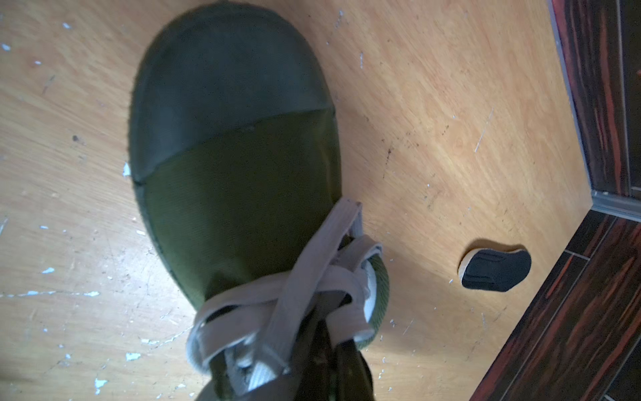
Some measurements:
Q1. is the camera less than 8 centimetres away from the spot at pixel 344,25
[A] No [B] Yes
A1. [A] No

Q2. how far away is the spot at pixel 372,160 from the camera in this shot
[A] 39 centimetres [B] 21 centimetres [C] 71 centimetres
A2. [B] 21 centimetres

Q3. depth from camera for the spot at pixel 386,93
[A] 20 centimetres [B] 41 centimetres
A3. [A] 20 centimetres

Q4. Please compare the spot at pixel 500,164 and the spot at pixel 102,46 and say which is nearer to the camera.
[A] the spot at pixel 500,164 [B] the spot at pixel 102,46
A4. [B] the spot at pixel 102,46

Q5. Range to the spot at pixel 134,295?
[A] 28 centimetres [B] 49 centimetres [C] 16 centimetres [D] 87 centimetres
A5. [C] 16 centimetres

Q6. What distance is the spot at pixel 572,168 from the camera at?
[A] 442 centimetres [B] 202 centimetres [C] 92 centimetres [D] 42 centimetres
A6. [D] 42 centimetres

